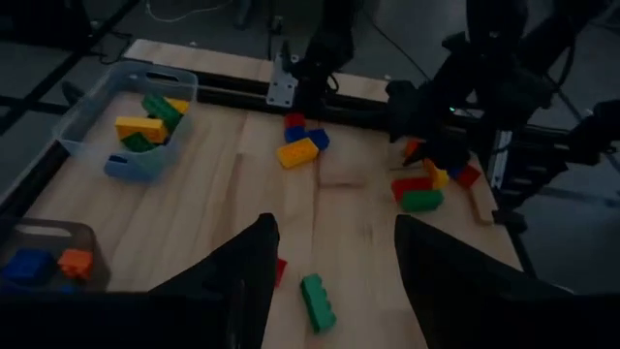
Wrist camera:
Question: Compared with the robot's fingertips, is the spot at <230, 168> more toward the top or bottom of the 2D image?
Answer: The spot at <230, 168> is closer to the top edge than the robot's fingertips.

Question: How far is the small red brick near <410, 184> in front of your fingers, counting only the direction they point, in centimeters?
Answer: Roughly 39.6 centimeters ahead of the tips.

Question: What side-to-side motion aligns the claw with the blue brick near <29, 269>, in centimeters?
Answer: Looks like 32.6 centimeters left.

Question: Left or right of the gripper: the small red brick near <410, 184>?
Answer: The small red brick near <410, 184>? right.

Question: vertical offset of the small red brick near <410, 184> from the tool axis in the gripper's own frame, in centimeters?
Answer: You'd move 13.7 centimeters down.

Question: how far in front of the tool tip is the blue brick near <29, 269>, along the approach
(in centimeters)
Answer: That'd be 19.3 centimeters.

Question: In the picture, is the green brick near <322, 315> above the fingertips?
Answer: No.

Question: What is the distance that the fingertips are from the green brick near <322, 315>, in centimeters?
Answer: roughly 28.8 centimeters

